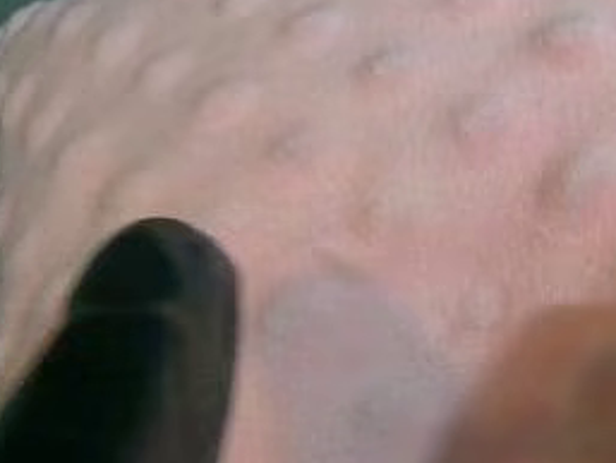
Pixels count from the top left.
distance from camera to point (418, 363): 13.3 centimetres
farther from viewpoint point (125, 32) vs point (363, 339): point (125, 32)
point-to-point distance point (125, 32)–point (444, 113): 7.9 centimetres
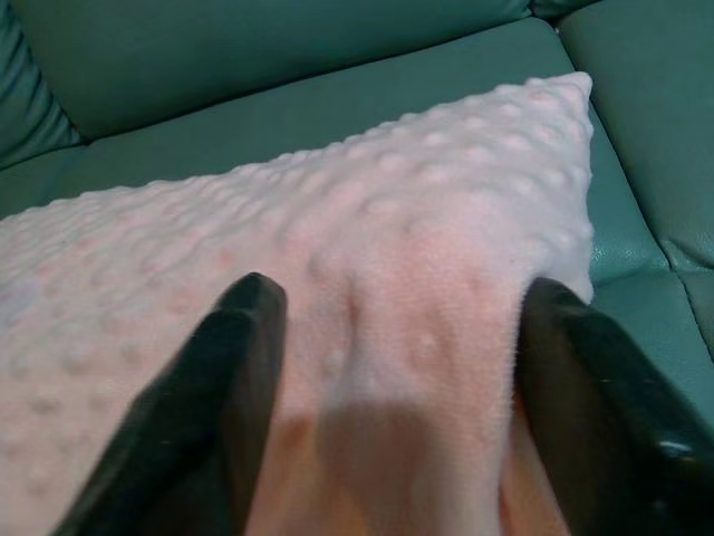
distance from camera to point (367, 240): 10.9 centimetres
farther from viewpoint point (336, 95) vs point (27, 117): point (27, 117)
point-to-point distance point (336, 95)–point (27, 117): 39.0 centimetres
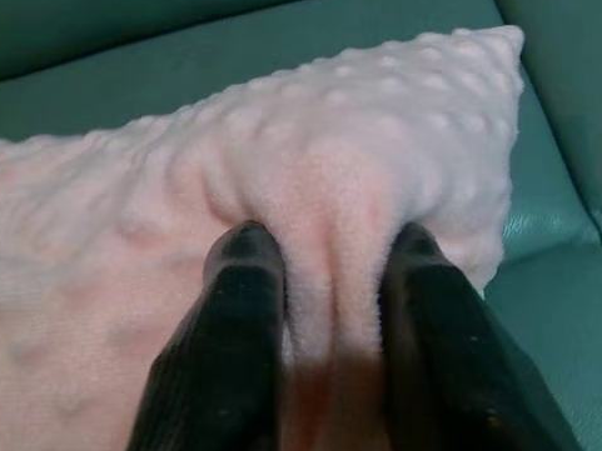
distance from camera to point (489, 179): 13.8 centimetres
farther from viewpoint point (1, 29) vs point (321, 435): point (1, 29)
point-to-point distance point (224, 321)–point (321, 435): 3.3 centimetres
